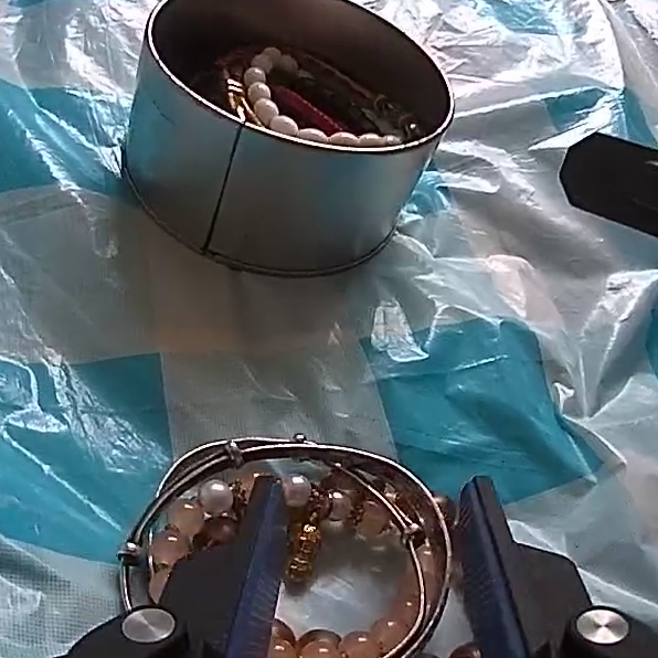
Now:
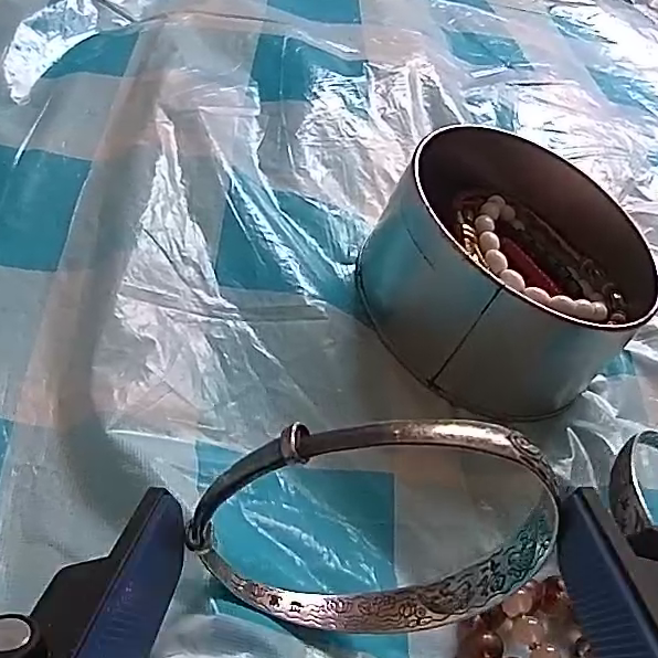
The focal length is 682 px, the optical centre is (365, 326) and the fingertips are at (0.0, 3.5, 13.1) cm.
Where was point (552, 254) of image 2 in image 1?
[341, 96]
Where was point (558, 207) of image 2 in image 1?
[336, 44]
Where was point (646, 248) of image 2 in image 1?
[439, 70]
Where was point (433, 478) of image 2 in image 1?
[204, 351]
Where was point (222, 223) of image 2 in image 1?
out of view
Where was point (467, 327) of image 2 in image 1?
[221, 179]
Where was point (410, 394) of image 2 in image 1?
[178, 265]
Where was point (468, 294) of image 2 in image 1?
[213, 144]
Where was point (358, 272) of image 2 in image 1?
[122, 151]
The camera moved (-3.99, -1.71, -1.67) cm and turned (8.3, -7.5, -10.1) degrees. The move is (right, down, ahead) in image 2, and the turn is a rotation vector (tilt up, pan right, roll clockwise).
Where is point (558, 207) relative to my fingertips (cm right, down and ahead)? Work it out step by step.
Match in image 1: (336, 44)
Lens distortion: large, but it mostly cancels out here
Without the rotation = (336, 44) rotated by (-8.3, 7.5, 10.1) degrees = (464, 159)
Disparity in x = 464 - 558 = -94 px
Pixels from centre = 464 - 365 = 99 px
Depth = (focal length · move right - pixels from centre · move ahead) / disparity = (682 · (-3.99) - 99 · (-1.67)) / (-94) = (-2721.18 - (-165.33)) / (-94) = -2555.85 / (-94) = 27.2 cm
Right of the camera ≈ 8.0 cm
Down from the camera ≈ -5.0 cm
From the fingertips = (right, down, depth) - fingertips = (8.0, -5.0, 27.2) - (0.0, 3.5, 13.1) = (8.0, -8.5, 14.1) cm
Between the fingers? no
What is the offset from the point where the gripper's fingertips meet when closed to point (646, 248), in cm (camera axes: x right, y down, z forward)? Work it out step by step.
Match in image 1: (439, 70)
Lens distortion: too large to triangulate
Depth by eye ≈ 23.7 cm
Right of the camera ≈ 10.4 cm
Down from the camera ≈ -2.9 cm
From the fingertips = (right, down, depth) - fingertips = (10.4, -2.9, 23.7) - (0.0, 3.5, 13.1) = (10.4, -6.4, 10.6) cm
Between the fingers? no
